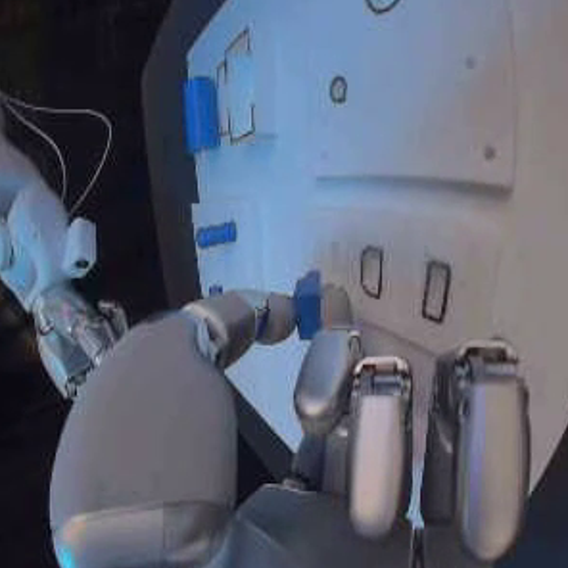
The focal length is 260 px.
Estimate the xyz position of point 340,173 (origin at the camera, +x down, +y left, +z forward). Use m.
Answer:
(-0.051, -0.032, 0.143)

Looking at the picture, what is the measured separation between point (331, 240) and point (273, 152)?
76 millimetres

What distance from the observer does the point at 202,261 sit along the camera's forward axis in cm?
33.4

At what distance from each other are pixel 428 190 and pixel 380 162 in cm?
2.7

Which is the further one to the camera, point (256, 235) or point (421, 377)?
point (256, 235)

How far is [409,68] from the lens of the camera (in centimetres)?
10.0

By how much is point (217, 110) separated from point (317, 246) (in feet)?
0.54

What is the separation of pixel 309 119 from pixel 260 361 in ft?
0.69

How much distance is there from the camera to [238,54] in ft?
0.59

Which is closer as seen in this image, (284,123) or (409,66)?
(409,66)

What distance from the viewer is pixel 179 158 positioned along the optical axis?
0.38 m

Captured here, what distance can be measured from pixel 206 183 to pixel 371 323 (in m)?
0.24

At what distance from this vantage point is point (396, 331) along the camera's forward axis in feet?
0.44

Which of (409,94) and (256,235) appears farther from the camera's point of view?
(256,235)

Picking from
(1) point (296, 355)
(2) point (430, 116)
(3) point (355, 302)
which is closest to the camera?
(2) point (430, 116)

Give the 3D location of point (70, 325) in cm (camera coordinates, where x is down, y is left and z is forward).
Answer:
(2.7, 23.3, 22.2)

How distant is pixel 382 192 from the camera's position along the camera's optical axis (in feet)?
0.42

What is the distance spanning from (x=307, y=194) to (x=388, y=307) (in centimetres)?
8.0

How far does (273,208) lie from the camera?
0.20m

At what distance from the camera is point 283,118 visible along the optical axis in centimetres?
17.6

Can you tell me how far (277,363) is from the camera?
0.26 metres

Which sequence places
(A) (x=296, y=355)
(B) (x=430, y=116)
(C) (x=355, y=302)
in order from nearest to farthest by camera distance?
(B) (x=430, y=116) < (C) (x=355, y=302) < (A) (x=296, y=355)

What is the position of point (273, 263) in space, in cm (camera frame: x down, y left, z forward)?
(-1.4, 0.9, 21.9)
